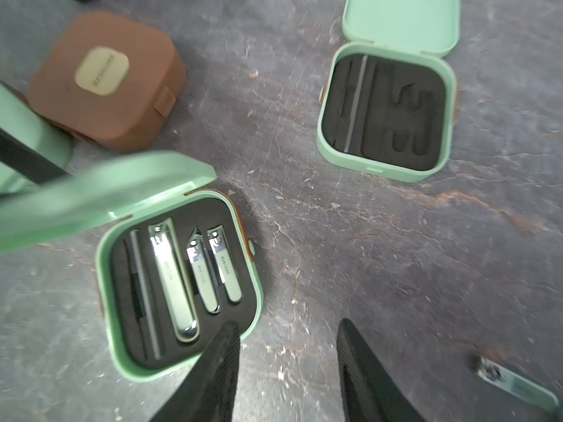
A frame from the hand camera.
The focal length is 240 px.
the loose clipper at pixel (518, 388) z distance from camera: 0.17 metres
pixel (271, 295) observed depth: 0.19 metres
depth reading for pixel (340, 75): 0.21 metres
depth reading for pixel (370, 320): 0.18 metres
range to pixel (137, 30): 0.21 metres
pixel (237, 280) depth (from camera): 0.18 metres
